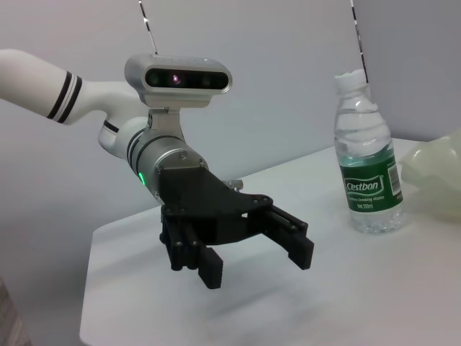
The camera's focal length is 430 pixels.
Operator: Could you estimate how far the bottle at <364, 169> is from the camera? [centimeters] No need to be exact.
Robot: roughly 46 cm
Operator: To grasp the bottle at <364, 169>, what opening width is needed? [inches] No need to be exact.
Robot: roughly 2 in
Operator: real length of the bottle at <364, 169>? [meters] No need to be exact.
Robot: roughly 0.18 m
